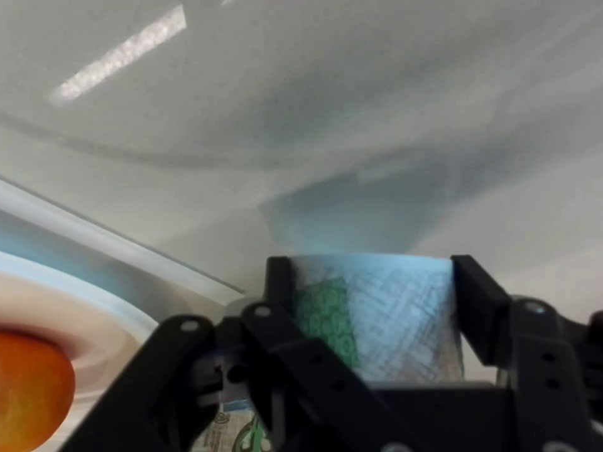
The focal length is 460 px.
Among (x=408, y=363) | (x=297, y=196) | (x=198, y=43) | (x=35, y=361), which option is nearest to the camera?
(x=198, y=43)

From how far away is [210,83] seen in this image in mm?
124

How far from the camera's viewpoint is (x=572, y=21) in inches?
4.53

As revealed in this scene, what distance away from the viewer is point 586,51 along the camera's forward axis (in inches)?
4.84

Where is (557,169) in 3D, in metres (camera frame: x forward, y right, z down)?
(0.161, 0.087, -0.019)

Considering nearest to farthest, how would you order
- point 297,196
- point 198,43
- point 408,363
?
point 198,43, point 408,363, point 297,196

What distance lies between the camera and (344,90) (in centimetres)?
12.8

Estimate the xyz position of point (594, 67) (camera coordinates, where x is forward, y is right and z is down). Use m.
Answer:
(0.127, 0.079, -0.043)

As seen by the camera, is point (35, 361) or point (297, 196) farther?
point (35, 361)

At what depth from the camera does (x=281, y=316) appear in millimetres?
121

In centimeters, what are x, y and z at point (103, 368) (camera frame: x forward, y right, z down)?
(28.4, -12.4, 8.9)

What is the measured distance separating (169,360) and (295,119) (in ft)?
0.249

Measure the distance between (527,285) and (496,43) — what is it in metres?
0.149

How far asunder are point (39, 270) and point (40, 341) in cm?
10.7

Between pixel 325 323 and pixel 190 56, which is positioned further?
pixel 325 323

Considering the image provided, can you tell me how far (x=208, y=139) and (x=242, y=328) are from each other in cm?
5.9

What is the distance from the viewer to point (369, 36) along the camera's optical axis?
0.116 metres

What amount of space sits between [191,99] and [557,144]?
115mm

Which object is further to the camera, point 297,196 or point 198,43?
point 297,196

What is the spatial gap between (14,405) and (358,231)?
189mm

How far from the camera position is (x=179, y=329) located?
112 millimetres

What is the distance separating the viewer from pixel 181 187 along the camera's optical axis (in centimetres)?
15.9

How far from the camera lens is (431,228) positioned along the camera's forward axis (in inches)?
7.35
